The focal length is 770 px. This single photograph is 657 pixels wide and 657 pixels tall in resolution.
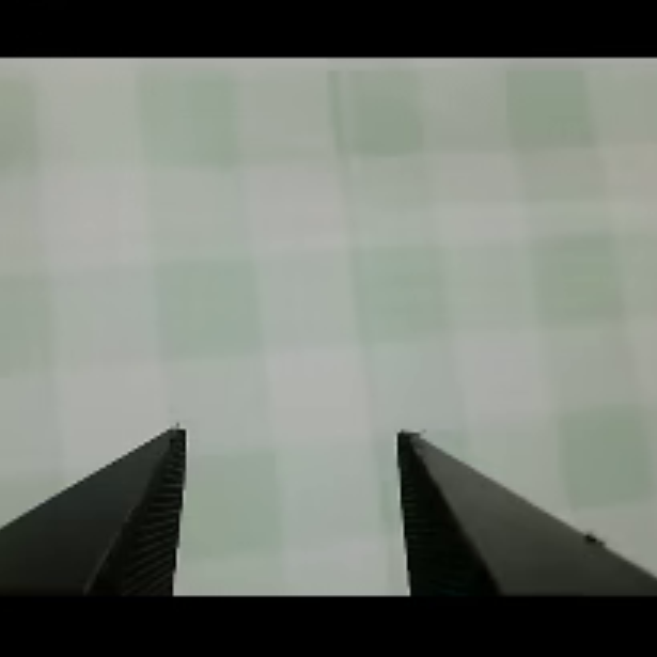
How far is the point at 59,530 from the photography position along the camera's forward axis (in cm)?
8.0

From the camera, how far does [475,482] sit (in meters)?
0.097

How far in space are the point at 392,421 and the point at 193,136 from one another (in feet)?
0.449

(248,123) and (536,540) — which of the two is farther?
(248,123)

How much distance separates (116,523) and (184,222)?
227mm

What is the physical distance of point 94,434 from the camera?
28.1 cm

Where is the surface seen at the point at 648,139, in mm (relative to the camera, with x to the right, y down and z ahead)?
(139, -82, 339)

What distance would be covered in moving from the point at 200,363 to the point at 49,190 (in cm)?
8.7

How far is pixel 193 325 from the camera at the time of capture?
0.293 m

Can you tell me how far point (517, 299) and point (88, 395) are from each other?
0.174 m

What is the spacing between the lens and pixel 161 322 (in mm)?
291

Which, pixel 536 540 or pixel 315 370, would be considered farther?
pixel 315 370

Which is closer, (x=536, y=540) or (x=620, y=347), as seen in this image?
(x=536, y=540)

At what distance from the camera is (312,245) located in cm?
30.6

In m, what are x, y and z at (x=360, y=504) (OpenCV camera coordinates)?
(0.012, 0.068, 0.295)

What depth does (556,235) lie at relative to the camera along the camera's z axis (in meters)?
0.326

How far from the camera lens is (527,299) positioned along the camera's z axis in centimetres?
31.9

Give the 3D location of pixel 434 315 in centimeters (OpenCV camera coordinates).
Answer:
(4.2, -0.5, 31.1)

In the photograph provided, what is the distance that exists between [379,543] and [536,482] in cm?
6.8

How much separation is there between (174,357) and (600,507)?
180 mm

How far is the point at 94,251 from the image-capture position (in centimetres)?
29.0
